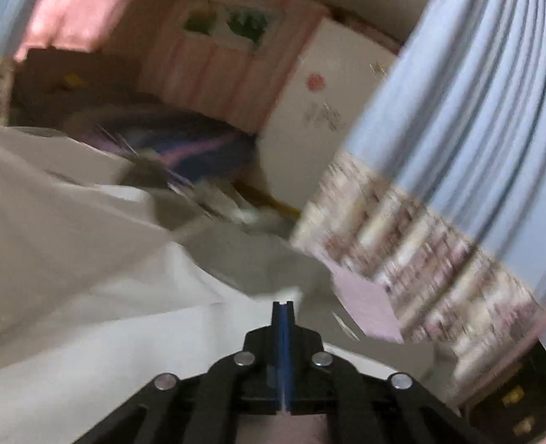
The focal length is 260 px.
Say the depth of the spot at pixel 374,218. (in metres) 0.593 m
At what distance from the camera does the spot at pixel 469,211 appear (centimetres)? 52.7 cm
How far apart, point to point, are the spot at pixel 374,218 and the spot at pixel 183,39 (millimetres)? 3697 mm
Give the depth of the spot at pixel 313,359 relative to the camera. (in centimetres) 7.1 cm
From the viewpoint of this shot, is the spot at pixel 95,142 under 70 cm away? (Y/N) N
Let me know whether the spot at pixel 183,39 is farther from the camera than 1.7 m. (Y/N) Y
